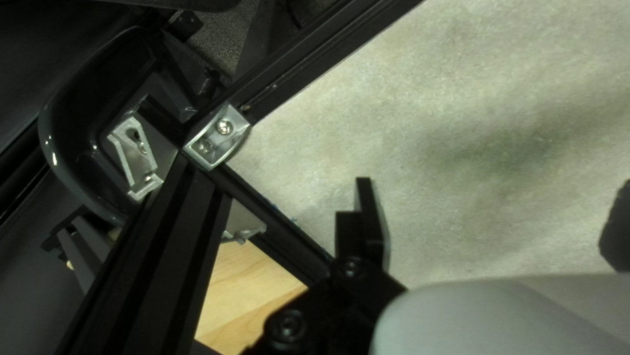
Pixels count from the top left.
Input: Which one's nearer, the point at (112, 294) or the silver bracket at (218, 134)?
Options: the silver bracket at (218, 134) | the point at (112, 294)
Output: the point at (112, 294)
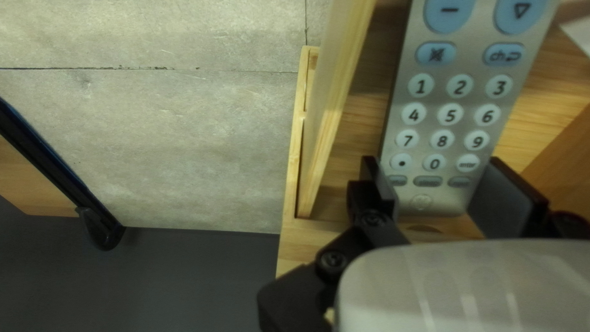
Input: Which one's nearer, the point at (46, 89) or the remote at (451, 113)?
Options: the remote at (451, 113) | the point at (46, 89)
Output: the remote at (451, 113)
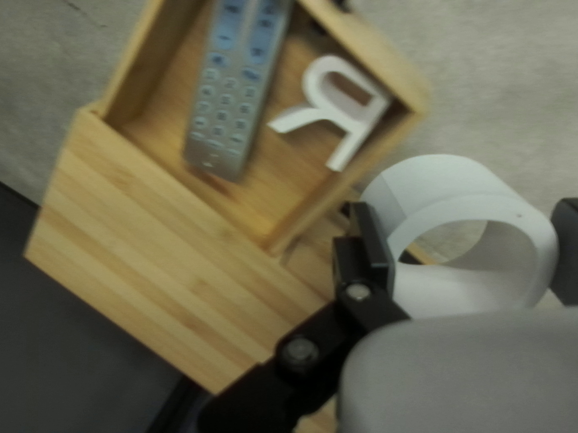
Input: Which one's nearer, the open drawer at (388, 60) or the remote at (236, 88)?
Options: the open drawer | the remote
Output: the open drawer
